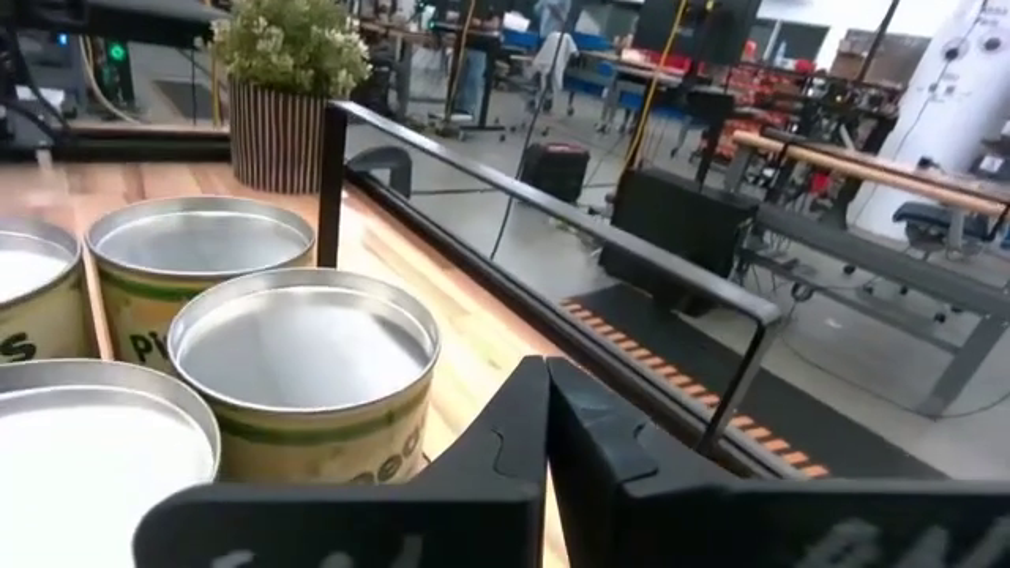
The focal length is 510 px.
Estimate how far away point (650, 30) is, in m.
2.83
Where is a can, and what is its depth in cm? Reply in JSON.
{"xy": [303, 344], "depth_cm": 13.3}
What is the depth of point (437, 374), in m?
0.36
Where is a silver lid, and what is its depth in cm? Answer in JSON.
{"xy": [215, 237], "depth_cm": 17.9}
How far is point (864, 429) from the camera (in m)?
1.94
